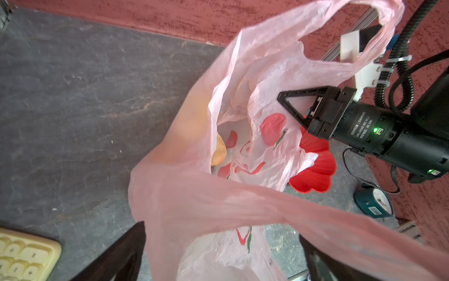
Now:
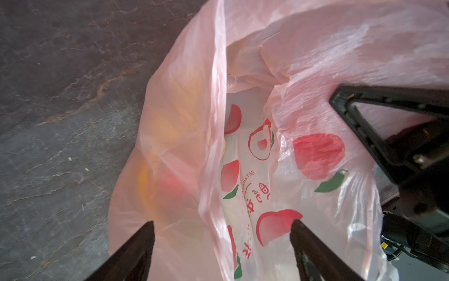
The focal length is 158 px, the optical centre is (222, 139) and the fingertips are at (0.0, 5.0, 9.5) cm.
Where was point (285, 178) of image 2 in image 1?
[257, 151]
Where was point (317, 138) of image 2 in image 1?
[273, 116]
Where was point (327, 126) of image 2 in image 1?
[277, 110]
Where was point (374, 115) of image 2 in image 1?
[295, 102]
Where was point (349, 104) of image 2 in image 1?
[285, 98]
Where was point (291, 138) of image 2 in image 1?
[259, 122]
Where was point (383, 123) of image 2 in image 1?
[299, 105]
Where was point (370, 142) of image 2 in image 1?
[294, 113]
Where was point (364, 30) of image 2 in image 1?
[285, 63]
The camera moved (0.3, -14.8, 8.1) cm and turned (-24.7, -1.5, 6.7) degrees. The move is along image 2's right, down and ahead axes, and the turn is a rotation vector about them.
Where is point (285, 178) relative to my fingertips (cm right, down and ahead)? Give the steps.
Match in image 1: (257, 151)
Lens distortion: small
Corrected for the turn = (257, 151) rotated by (24.7, 1.5, -6.7) degrees = (261, 75)
Shift in y = 75 - 178 = -103 px
Pixels from centre = 75 - 139 = -64 px
Depth = (focal length × move down - pixels from centre × move ahead) / shift = (158 × (-14.8) - (-64) × 8.1) / (-103) = (-2338.4 - (-518.4)) / (-103) = -1820 / (-103) = 17.7 cm
Right of the camera ≈ 7.1 cm
Down from the camera ≈ 4.1 cm
Offset = (right, down, depth) - fingertips = (7.1, 4.1, 17.7) - (0.0, 5.0, 9.5) = (7.1, -0.9, 8.2) cm
Between the fingers? no
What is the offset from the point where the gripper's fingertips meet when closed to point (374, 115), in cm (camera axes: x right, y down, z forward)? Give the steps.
Match in image 1: (295, 102)
Lens distortion: small
Corrected for the turn = (295, 102) rotated by (24.7, 1.5, -6.7) degrees = (309, 3)
Shift in y = 3 - 115 = -112 px
Pixels from centre = 3 - 139 = -136 px
Depth = (focal length × move down - pixels from centre × move ahead) / shift = (158 × (-14.8) - (-136) × 8.1) / (-112) = (-2338.4 - (-1101.6)) / (-112) = -1236.8 / (-112) = 11.0 cm
Right of the camera = (x - centre x) × depth / focal length = (374 - 222) × 11.0 / 158 = 10.6 cm
Down from the camera = (y - centre y) × depth / focal length = (115 - 139) × 11.0 / 158 = -1.7 cm
Offset = (right, down, depth) - fingertips = (10.6, -1.7, 11.0) - (0.0, 5.0, 9.5) = (10.6, -6.7, 1.5) cm
Between the fingers? no
